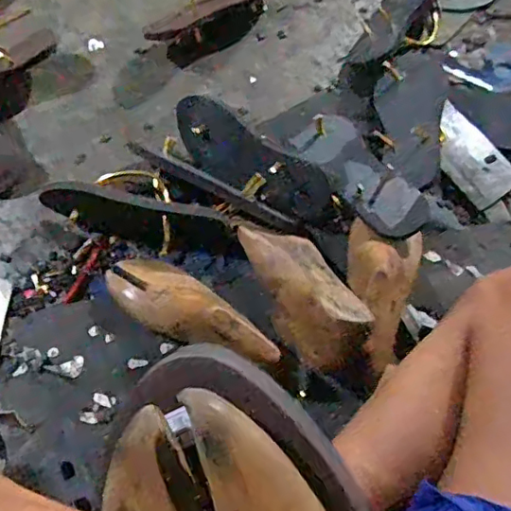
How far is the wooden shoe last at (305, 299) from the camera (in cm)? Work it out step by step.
Opposite edges: (239, 226), (350, 354)
True span ≈ 17.9 cm
Span in the image = sqrt((350 - 239)^2 + (354 - 226)^2) = 169 px
Focal length ≈ 560 px
Distance = focal length * true span / span in the image = 560 * 17.9 / 169 = 59.3 cm
